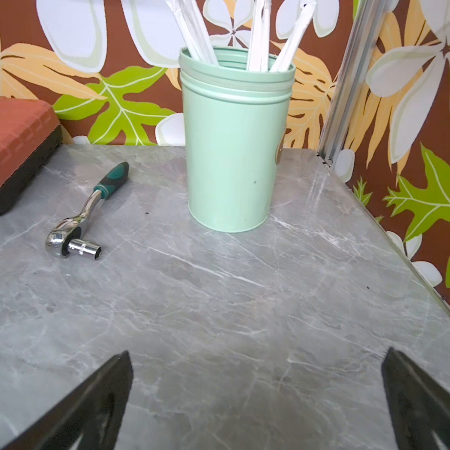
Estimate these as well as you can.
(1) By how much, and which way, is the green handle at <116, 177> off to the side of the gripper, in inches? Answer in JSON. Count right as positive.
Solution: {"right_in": -6.7}
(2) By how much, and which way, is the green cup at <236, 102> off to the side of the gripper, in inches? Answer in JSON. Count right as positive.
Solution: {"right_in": -0.6}
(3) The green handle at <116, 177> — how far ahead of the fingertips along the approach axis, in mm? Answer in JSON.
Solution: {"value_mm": 239}
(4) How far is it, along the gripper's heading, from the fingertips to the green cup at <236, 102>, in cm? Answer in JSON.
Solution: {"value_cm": 16.3}
